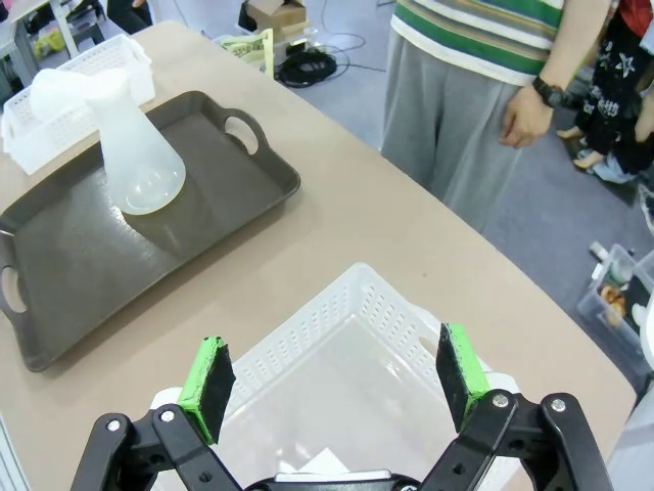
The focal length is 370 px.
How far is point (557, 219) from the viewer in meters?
1.575

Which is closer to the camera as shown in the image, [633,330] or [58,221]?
[58,221]

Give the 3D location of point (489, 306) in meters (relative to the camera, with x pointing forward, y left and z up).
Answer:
(0.373, -0.175, -0.056)

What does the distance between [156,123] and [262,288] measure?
331 millimetres

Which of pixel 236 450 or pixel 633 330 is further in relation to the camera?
pixel 633 330

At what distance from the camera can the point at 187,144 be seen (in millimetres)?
493

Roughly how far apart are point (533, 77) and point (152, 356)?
2.283 feet

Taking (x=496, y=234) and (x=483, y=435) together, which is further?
(x=496, y=234)

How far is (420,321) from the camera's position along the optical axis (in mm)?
287

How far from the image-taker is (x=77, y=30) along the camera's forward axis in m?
1.924

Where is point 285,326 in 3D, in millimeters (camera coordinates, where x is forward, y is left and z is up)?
(286, 33, -57)

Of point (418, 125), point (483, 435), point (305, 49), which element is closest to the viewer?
point (483, 435)

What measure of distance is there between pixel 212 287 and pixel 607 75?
2.126 metres

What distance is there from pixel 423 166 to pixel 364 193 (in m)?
0.497

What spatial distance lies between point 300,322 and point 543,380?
26.0 centimetres

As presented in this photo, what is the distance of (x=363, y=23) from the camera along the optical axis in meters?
2.513

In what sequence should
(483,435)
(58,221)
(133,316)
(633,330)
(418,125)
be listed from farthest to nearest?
(633,330)
(418,125)
(58,221)
(133,316)
(483,435)

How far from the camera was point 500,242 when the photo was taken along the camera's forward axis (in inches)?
59.20

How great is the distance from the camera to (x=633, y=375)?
116.7 centimetres

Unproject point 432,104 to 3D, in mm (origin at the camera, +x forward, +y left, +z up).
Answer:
(726, -223, 318)

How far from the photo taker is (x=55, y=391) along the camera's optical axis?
308 millimetres

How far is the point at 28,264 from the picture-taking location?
38.4 cm

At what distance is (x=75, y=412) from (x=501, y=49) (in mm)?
774
